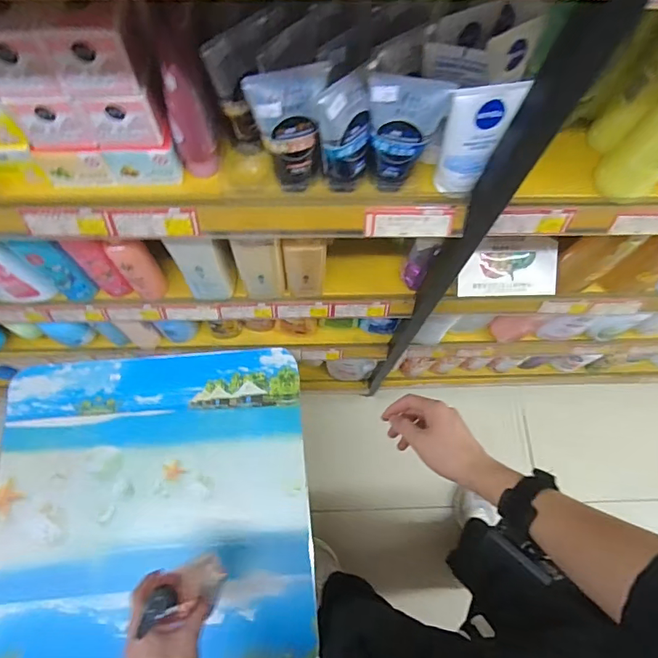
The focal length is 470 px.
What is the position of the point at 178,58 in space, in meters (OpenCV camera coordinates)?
(-0.134, -0.239, 0.407)

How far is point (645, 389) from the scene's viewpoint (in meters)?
1.51

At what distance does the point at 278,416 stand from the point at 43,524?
473 mm

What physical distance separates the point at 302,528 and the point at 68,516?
0.44 metres

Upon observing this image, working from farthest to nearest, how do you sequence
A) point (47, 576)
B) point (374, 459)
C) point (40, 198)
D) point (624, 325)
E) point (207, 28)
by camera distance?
point (374, 459)
point (624, 325)
point (47, 576)
point (40, 198)
point (207, 28)

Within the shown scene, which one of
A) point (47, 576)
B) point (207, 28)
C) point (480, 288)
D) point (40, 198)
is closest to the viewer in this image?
point (207, 28)

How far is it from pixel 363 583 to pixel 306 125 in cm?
121.8

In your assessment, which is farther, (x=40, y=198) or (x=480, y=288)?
(x=480, y=288)

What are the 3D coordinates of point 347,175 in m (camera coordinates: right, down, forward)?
(0.020, -0.166, 0.501)

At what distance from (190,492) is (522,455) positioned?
1077mm

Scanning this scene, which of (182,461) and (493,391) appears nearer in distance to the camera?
(182,461)

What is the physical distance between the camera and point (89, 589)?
2.777ft

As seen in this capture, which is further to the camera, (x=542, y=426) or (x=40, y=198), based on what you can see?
(x=542, y=426)

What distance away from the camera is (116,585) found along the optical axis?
0.85 metres

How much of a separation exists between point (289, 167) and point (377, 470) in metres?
1.09

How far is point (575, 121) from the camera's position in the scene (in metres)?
0.54

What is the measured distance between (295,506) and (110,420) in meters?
0.42

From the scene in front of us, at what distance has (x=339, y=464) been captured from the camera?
1386 mm

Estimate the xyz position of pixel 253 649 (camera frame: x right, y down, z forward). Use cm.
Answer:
(-13.3, 56.4, 82.7)

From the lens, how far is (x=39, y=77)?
1.252ft

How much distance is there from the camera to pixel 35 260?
62.9 cm

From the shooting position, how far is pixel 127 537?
2.888ft

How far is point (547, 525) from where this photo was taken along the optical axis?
42.4cm
